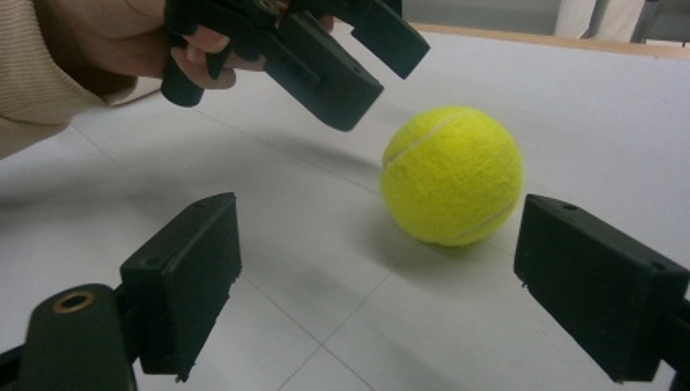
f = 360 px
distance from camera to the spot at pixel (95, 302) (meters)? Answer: It's 0.061 meters away.
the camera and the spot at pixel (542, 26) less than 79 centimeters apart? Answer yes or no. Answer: no
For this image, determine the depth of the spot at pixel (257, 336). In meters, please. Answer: Maybe 0.157 meters.
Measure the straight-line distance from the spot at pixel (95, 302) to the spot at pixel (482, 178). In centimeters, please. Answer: approx 13.2 centimeters
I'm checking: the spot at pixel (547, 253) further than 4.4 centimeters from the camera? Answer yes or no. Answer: yes
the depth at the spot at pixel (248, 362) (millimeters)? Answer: Roughly 148 millimeters from the viewpoint.
